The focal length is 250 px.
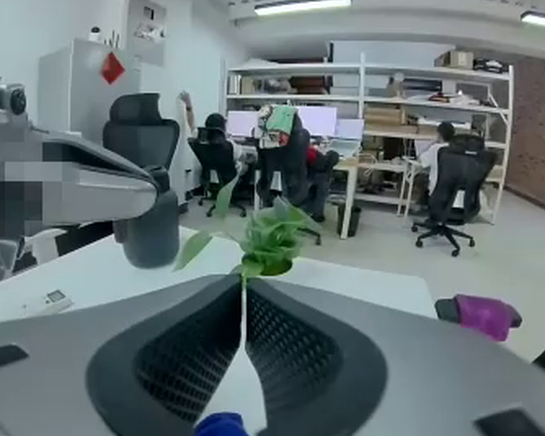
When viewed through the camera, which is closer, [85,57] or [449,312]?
[449,312]

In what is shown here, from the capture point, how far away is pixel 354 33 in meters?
2.835

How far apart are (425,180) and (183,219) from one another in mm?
2684

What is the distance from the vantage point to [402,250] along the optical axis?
2.183 m

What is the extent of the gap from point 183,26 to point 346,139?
83.69 inches

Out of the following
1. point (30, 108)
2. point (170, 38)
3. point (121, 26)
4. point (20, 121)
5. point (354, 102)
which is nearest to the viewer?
point (20, 121)

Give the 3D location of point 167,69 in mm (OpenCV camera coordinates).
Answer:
(-1012, -1392, 1930)

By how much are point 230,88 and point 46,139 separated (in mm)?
3554

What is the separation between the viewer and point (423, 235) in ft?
7.504

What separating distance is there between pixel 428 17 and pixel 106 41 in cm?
394.7

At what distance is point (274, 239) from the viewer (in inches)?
16.46

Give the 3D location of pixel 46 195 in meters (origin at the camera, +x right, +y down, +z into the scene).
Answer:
(-0.121, -0.005, 0.103)

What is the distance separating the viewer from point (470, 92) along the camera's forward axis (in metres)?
2.829

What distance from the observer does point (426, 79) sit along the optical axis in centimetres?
276.7

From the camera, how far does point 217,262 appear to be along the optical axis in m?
0.596

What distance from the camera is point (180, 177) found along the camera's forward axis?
2630mm

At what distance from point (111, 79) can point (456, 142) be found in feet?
8.674

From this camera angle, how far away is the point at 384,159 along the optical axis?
326.0cm

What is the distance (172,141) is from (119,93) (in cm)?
55.5

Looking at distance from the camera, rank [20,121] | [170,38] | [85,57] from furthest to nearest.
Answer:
1. [170,38]
2. [85,57]
3. [20,121]

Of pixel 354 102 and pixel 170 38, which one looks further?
pixel 354 102

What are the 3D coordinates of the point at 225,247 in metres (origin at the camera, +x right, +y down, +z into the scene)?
(-0.123, 0.081, 0.663)
